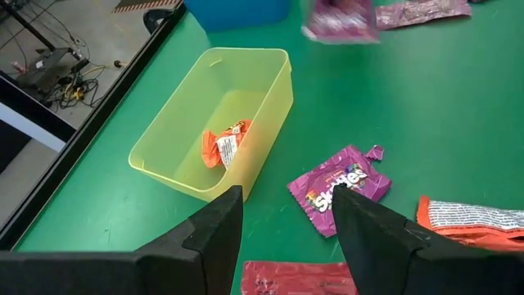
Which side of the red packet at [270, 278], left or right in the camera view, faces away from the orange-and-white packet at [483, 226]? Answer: Left
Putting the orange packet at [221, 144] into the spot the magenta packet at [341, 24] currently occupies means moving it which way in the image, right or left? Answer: Right
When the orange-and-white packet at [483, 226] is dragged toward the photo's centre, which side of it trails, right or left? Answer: Right
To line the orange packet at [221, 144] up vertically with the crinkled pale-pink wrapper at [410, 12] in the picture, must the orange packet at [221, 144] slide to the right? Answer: Yes
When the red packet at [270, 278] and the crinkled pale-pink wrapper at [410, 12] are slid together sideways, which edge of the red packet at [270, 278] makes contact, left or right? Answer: Right
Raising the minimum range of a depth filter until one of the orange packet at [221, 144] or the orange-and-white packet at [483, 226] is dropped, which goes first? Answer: The orange-and-white packet
